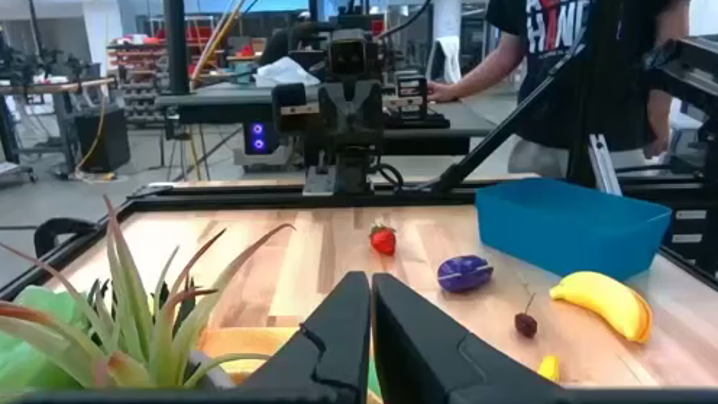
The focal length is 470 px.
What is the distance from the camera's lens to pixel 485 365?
65mm

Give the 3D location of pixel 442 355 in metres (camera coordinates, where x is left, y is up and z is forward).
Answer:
(-0.012, -0.022, 0.067)

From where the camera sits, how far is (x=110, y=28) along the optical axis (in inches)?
155.49

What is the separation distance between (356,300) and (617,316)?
1.498 feet

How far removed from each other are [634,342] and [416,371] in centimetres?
46.7

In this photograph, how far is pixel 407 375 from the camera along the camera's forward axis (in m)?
0.074

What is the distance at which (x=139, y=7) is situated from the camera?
3.967 metres

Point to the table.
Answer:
[439,264]

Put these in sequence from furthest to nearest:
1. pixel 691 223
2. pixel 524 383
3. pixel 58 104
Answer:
pixel 58 104, pixel 691 223, pixel 524 383

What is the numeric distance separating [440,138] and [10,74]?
12.109 feet

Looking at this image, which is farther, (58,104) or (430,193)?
(58,104)

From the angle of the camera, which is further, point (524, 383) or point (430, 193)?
point (430, 193)

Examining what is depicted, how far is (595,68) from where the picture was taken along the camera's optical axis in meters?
0.712

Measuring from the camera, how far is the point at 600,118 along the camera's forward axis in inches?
29.30

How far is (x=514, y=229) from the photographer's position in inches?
24.06

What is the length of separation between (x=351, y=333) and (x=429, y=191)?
767 mm

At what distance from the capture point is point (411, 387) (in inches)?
2.85

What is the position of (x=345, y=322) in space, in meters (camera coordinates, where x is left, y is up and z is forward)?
(0.002, -0.020, 0.078)
